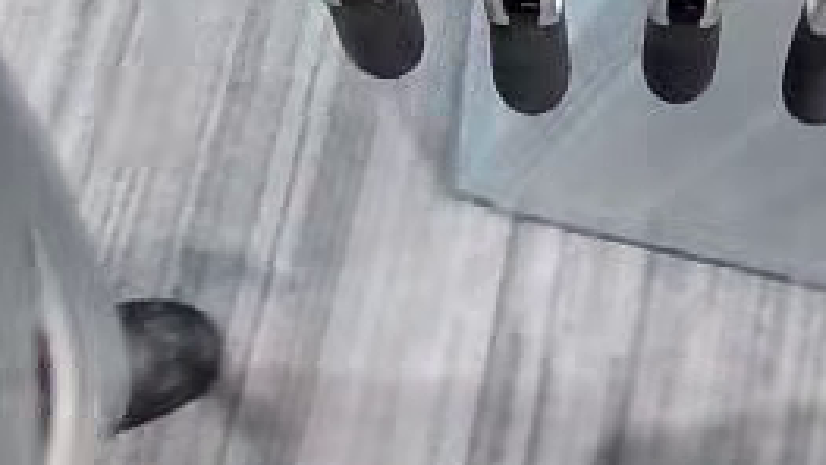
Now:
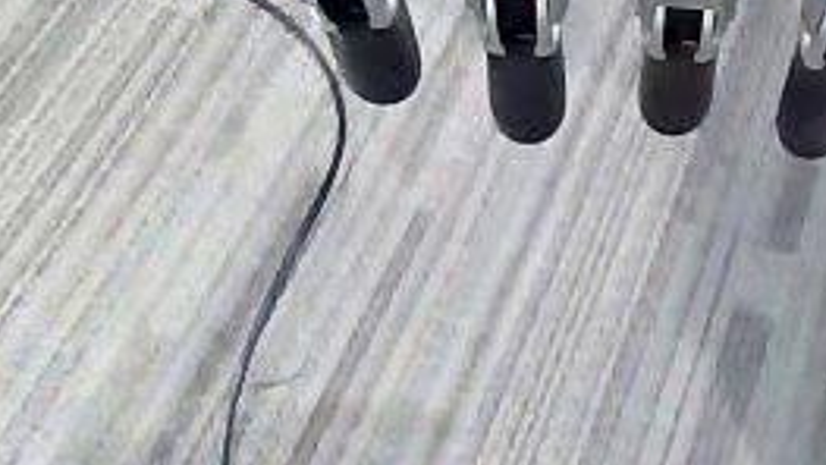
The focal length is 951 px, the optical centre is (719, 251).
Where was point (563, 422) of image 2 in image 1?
[195, 83]
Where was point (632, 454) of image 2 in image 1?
[273, 112]
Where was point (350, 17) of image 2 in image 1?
on the gripper
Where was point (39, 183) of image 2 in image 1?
out of view
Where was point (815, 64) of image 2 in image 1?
on the gripper
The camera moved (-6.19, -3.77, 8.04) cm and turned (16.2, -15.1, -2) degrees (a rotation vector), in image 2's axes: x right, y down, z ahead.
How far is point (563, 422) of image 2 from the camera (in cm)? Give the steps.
Same point in image 1: (195, 83)
Lens distortion: small
Without the rotation = (195, 83) rotated by (-16.2, 15.1, 2) degrees = (492, 346)
Disparity in y = 346 - 422 = -76 px
Pixels from centre = 346 - 251 = 95 px
Depth = (focal length * move down - pixels from centre * move ahead) / disparity = (951 * (-3.77) - 95 * 8.04) / (-76) = (-3585.27 - 763.8) / (-76) = -4349.07 / (-76) = 57.2 cm
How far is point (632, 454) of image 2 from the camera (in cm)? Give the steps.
Same point in image 1: (273, 112)
Lens distortion: small
Without the rotation = (273, 112) rotated by (-16.2, 15.1, 2) degrees = (553, 374)
Disparity in y = 374 - 454 = -80 px
Pixels from centre = 374 - 251 = 123 px
Depth = (focal length * move down - pixels from centre * move ahead) / disparity = (951 * (-3.77) - 123 * 8.04) / (-80) = (-3585.27 - 988.92) / (-80) = -4574.19 / (-80) = 57.2 cm
